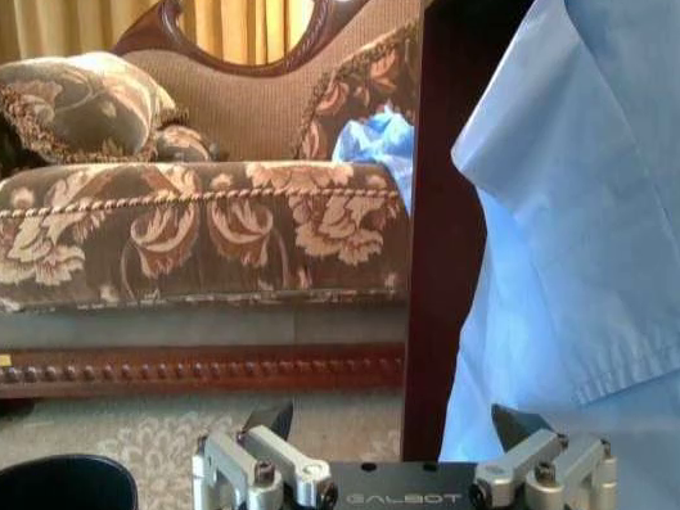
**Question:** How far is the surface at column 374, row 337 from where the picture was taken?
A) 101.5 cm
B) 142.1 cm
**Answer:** A

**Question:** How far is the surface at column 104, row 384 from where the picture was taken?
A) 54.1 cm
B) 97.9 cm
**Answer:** B

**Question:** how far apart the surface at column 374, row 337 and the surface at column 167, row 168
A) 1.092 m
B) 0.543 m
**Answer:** B

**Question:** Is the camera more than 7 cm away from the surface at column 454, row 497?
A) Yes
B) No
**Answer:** A

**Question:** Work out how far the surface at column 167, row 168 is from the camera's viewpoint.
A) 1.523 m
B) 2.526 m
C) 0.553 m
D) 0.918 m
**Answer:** D

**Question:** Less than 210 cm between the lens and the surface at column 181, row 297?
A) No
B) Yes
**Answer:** B

